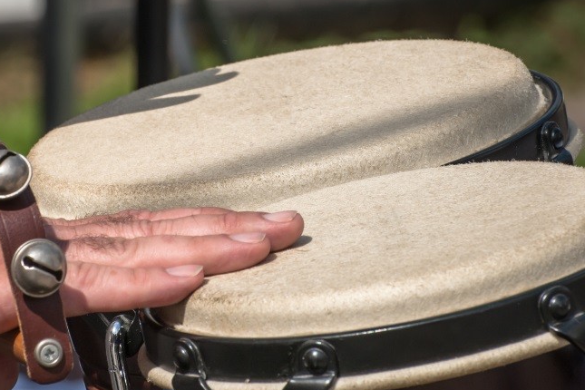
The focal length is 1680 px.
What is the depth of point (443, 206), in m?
0.602
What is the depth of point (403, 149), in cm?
64.9
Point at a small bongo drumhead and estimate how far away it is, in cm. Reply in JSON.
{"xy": [284, 126], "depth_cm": 67.3}
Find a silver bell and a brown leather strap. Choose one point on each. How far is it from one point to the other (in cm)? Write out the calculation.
Silver bell: pixel (39, 268), depth ≈ 57.5 cm
Brown leather strap: pixel (11, 238), depth ≈ 58.4 cm
Offset in the image plane ≈ 1.4 cm
Depth offset = 58.4 - 57.5 = 0.9 cm
Straight-line distance = √(offset in the image plane² + depth offset²) = √(1.4² + 0.9²) = 1.7 cm
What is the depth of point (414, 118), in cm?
65.8
